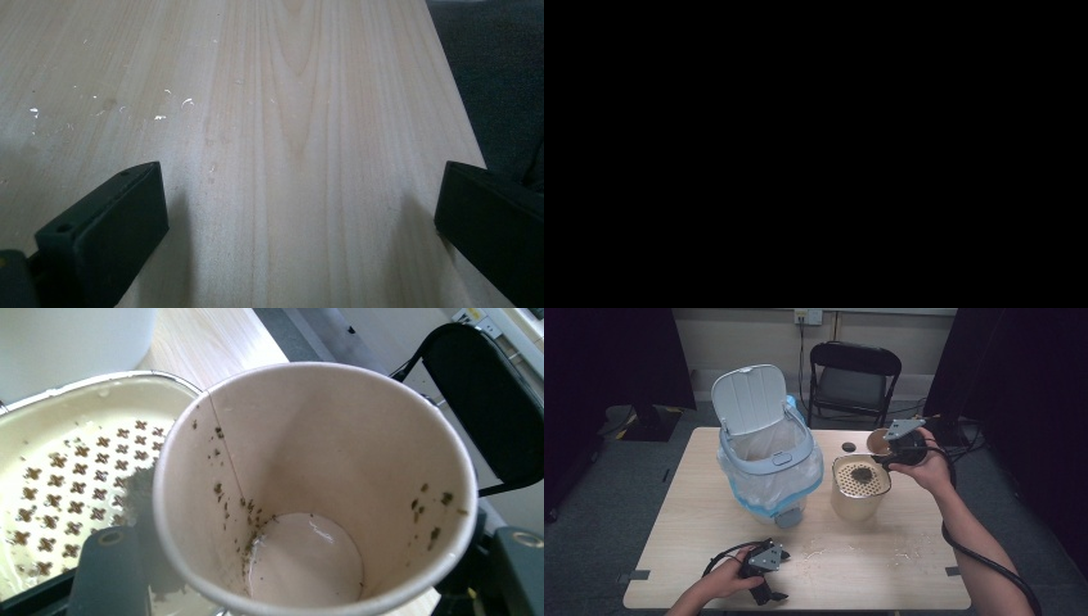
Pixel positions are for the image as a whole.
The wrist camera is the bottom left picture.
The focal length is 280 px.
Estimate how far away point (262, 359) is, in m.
0.42
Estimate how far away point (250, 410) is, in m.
0.10
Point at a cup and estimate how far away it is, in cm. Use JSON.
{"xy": [358, 456], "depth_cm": 11.7}
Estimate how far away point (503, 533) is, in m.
0.07
